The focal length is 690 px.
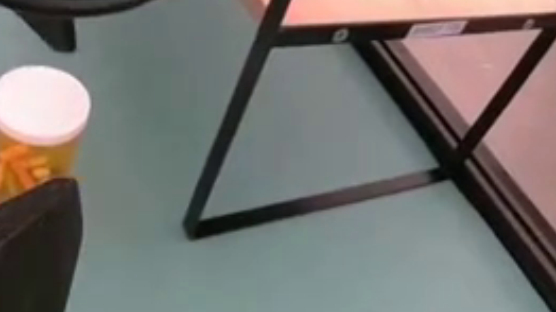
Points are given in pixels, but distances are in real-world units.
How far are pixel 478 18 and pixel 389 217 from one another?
14.7 centimetres

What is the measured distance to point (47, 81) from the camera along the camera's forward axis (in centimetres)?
31.9

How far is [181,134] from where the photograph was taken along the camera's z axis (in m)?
0.417

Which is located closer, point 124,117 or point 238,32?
point 124,117

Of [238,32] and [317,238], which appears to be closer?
[317,238]

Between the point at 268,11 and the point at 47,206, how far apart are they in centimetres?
19.4

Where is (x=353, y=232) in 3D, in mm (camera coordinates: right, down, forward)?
(44, 44, 416)

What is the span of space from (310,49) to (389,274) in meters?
0.191

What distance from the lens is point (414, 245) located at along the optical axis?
427mm

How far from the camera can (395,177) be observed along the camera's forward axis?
45.9 cm

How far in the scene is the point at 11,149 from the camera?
0.314m

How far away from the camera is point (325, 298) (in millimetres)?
379

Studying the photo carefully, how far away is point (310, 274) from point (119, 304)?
0.351ft

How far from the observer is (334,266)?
0.396 meters

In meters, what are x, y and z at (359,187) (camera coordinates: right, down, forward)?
(0.051, 0.019, 0.441)

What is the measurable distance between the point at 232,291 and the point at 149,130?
11.1cm

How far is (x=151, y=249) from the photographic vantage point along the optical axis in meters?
0.359

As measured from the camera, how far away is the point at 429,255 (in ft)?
1.399

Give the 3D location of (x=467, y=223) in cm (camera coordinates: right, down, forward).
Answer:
(12.3, 4.3, 45.6)

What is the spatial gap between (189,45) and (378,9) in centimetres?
19.6

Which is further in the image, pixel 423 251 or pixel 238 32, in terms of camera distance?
pixel 238 32
